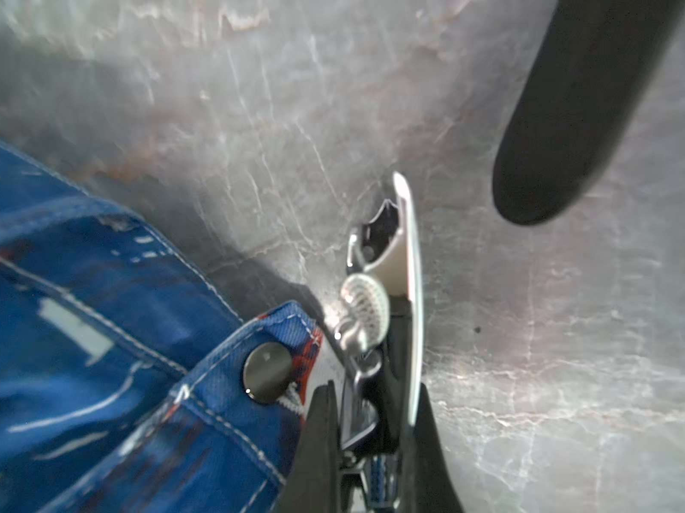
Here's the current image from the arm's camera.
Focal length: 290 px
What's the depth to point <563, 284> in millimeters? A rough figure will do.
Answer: 83 millimeters
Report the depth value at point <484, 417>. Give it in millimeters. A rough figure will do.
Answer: 103 millimeters
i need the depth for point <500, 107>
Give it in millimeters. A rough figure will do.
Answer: 75 millimeters
